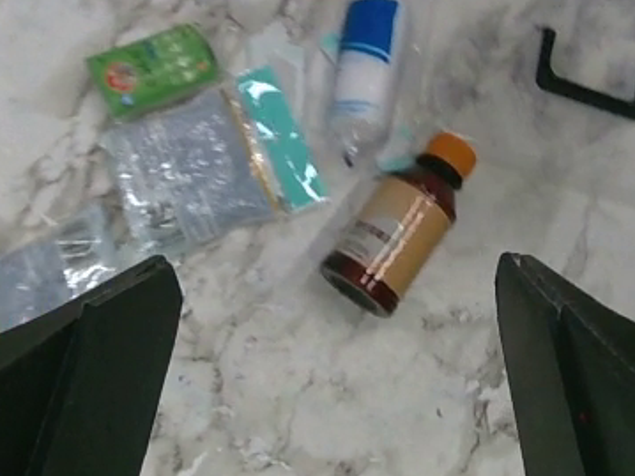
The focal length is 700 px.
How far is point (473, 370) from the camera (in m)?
0.385
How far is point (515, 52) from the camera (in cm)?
43.0
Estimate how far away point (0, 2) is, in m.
0.351
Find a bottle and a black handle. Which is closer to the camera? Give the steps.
Bottle: at (381, 255), depth ≈ 33.6 cm
Black handle: at (549, 82), depth ≈ 40.5 cm
Comparison: 33.6 < 40.5
Closer to the camera: bottle
